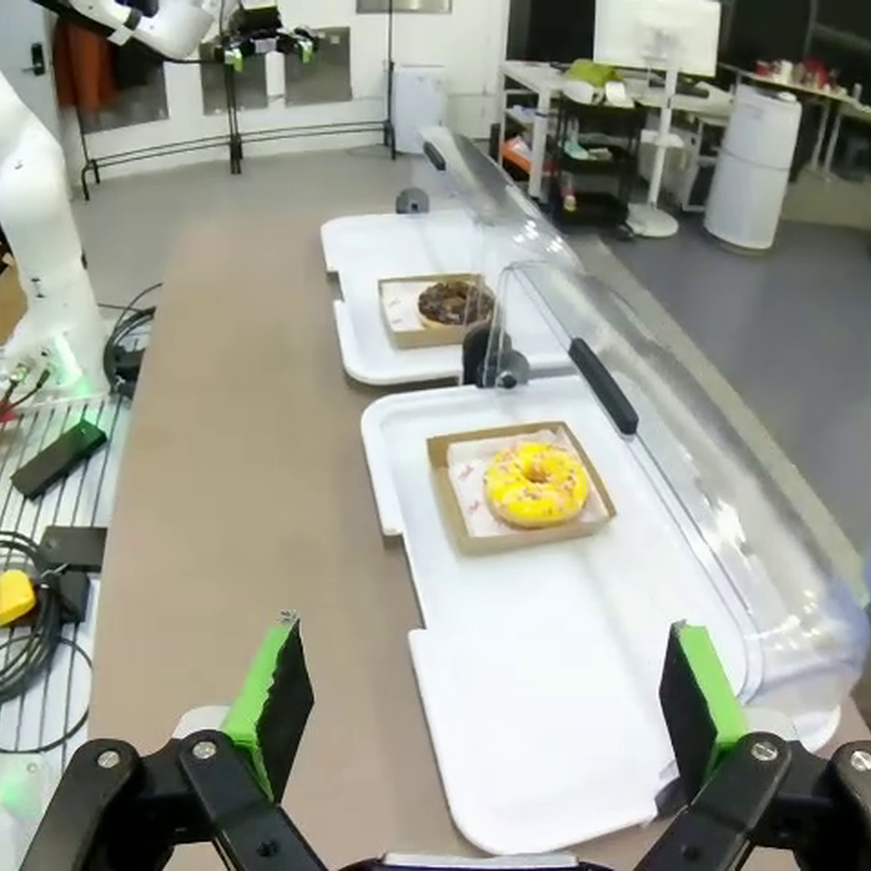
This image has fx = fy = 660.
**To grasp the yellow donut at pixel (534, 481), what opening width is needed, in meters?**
0.092 meters

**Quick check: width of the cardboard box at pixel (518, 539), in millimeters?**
145 millimeters

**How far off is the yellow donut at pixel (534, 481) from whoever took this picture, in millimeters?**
597 millimeters

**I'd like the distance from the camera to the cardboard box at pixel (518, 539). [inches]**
21.5 inches

